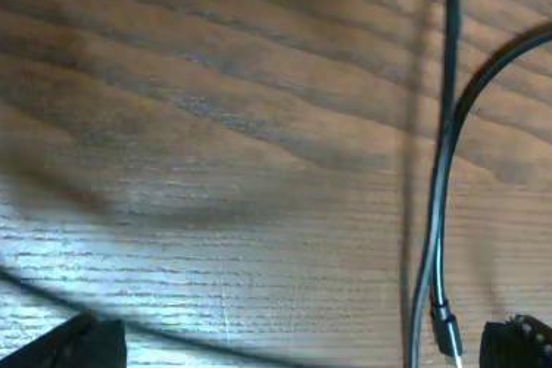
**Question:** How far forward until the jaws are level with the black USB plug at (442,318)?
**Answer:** 86mm.

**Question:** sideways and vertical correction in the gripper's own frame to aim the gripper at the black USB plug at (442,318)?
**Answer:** 59mm right / 73mm down.

